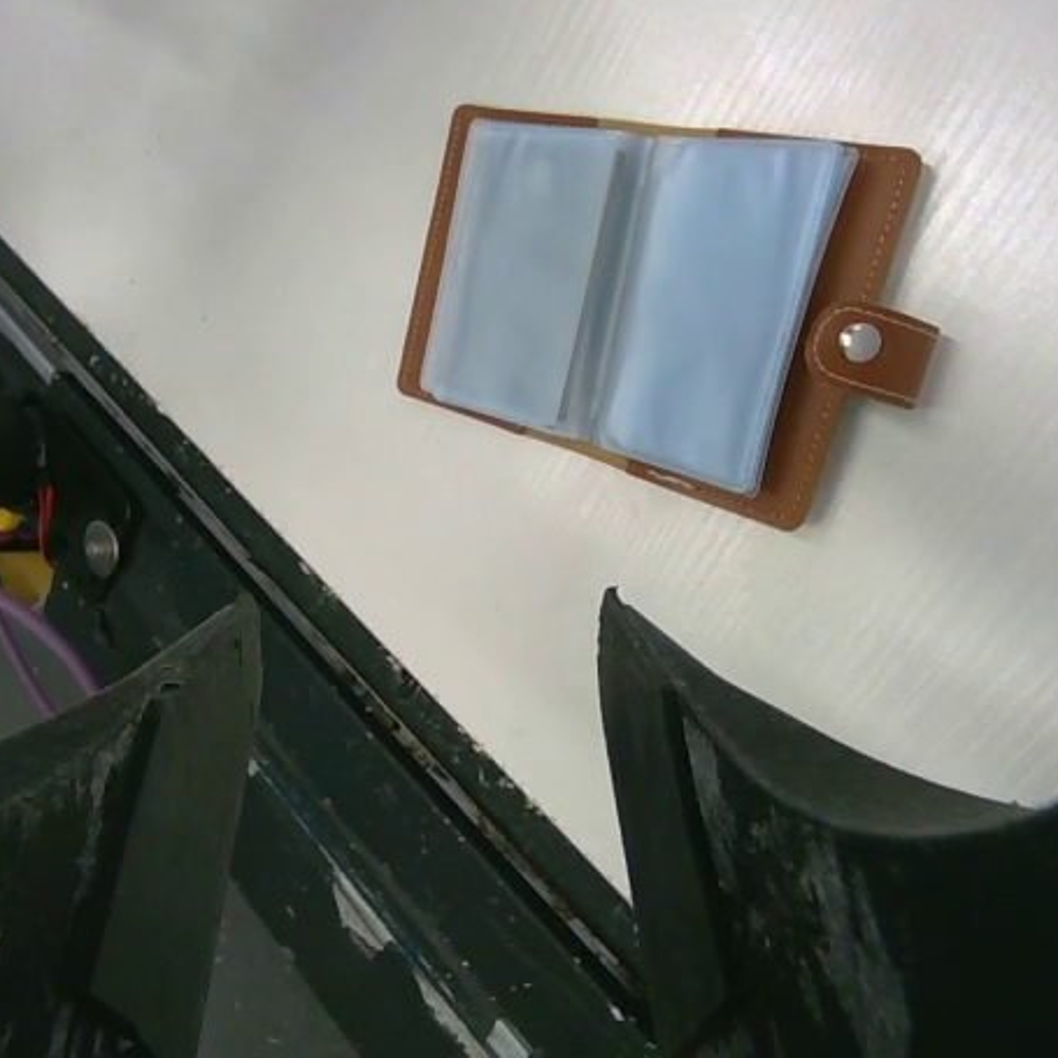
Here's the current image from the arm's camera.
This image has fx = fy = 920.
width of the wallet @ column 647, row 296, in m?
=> 0.102 metres
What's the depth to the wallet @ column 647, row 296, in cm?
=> 27.1 centimetres
